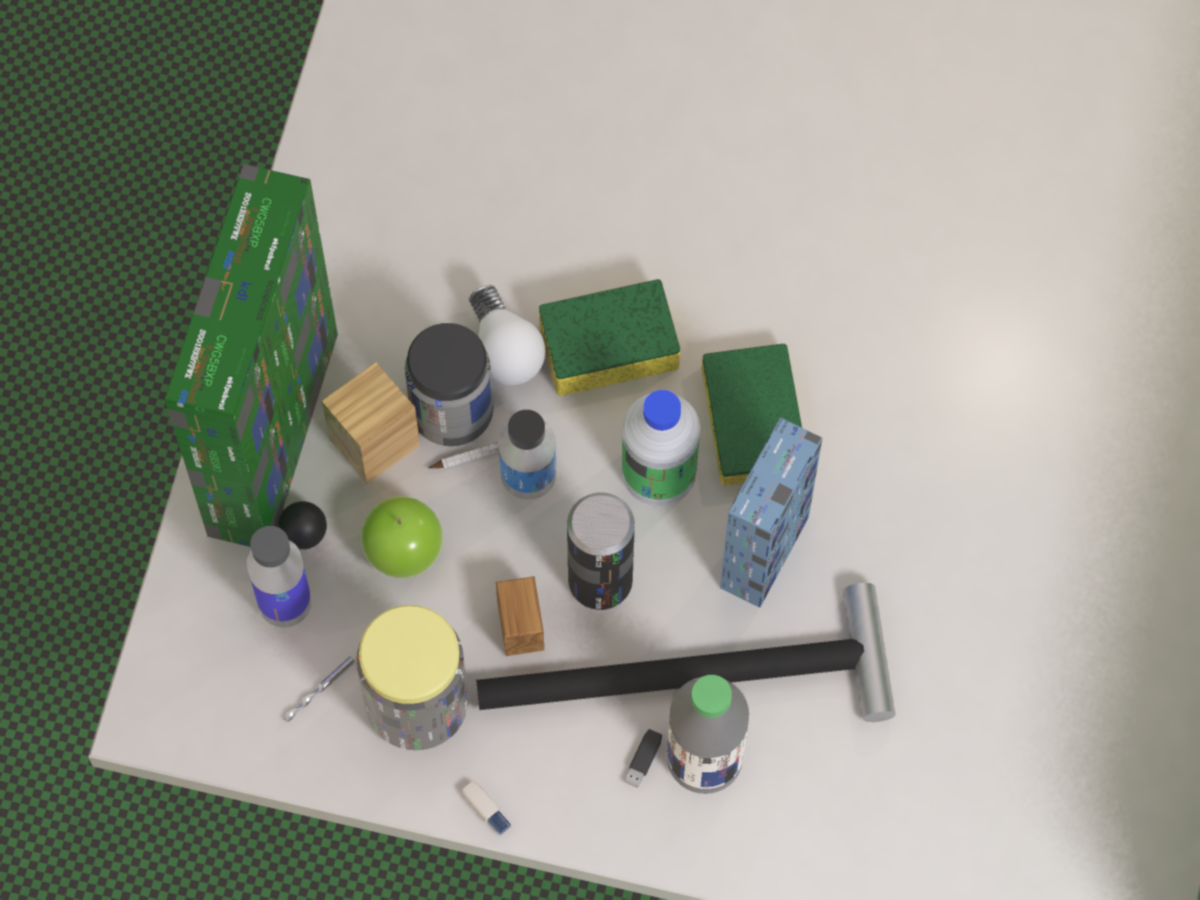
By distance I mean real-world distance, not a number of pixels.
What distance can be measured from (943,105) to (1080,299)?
216 millimetres

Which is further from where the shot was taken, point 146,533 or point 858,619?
point 146,533

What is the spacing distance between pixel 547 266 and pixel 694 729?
48.6cm

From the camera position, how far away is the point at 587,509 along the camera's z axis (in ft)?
8.149

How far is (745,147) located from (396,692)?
62.2 cm

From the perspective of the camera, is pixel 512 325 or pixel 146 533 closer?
pixel 512 325

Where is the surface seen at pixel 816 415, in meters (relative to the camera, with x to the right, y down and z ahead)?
(0.181, -0.029, 2.661)

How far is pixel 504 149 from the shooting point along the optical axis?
2.757 meters

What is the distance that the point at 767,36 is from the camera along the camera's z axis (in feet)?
9.187

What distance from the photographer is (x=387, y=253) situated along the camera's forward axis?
271.8cm

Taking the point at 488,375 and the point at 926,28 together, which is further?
the point at 926,28

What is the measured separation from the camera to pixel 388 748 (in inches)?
100.33

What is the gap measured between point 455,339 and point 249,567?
0.251m

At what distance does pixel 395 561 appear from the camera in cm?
255.8

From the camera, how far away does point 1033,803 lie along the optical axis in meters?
2.532

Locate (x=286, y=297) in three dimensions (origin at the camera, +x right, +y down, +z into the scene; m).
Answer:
(-0.241, -0.117, 2.440)

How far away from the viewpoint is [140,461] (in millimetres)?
3399
